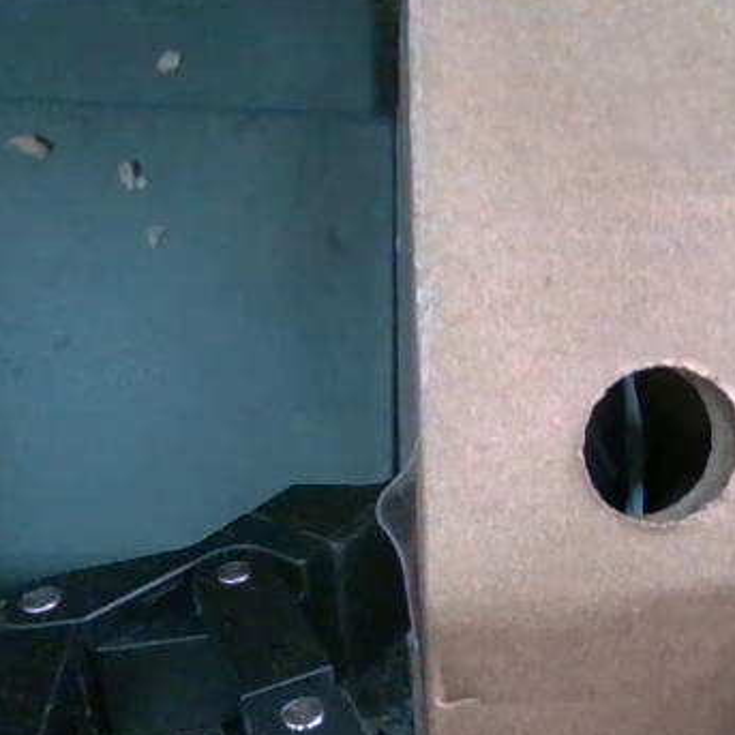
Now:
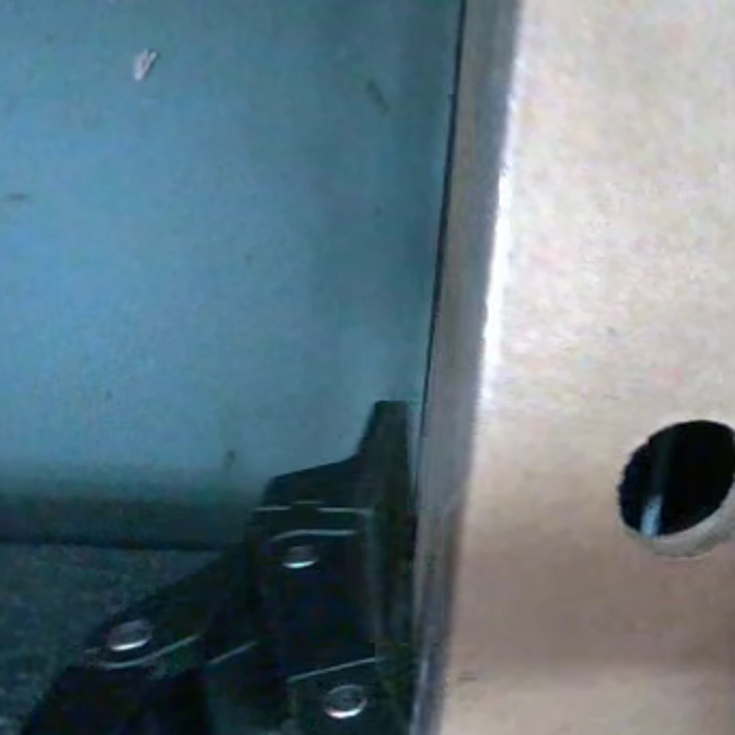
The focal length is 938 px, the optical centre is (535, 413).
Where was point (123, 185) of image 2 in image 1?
[144, 326]
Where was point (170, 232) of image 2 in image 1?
[182, 359]
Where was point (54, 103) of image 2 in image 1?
[90, 270]
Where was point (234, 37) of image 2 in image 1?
[223, 208]
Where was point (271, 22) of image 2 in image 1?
[250, 194]
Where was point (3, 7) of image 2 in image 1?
[50, 204]
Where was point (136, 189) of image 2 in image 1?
[154, 329]
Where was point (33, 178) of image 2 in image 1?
[75, 328]
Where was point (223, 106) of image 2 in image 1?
[218, 259]
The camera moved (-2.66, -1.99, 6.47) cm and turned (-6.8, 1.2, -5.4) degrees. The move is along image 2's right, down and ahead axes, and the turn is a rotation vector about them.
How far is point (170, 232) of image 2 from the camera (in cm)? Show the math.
Same point in image 1: (182, 359)
Lens distortion: small
With the camera's turn undone = (182, 359) rotated by (6.8, -1.2, 5.4) degrees = (166, 210)
Parallax in y = 210 - 232 = -22 px
Pixels from centre = 210 - 413 = -203 px
Depth = (focal length * move down - pixels from centre * move ahead) / parallax = (938 * (-1.99) - (-203) * 6.47) / (-22) = (-1866.62 - (-1313.41)) / (-22) = -553.21 / (-22) = 25.1 cm
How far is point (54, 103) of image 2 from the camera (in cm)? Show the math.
Same point in image 1: (90, 270)
Lens distortion: small
With the camera's turn undone = (90, 270) rotated by (6.8, -1.2, 5.4) degrees = (74, 107)
Parallax in x = 74 - 54 = 20 px
Pixels from centre = 74 - 535 = -461 px
Depth = (focal length * move right - pixels from centre * move ahead) / parallax = (938 * (-2.66) - (-461) * 6.47) / 20 = (-2495.08 - (-2982.67)) / 20 = 487.59 / 20 = 24.4 cm
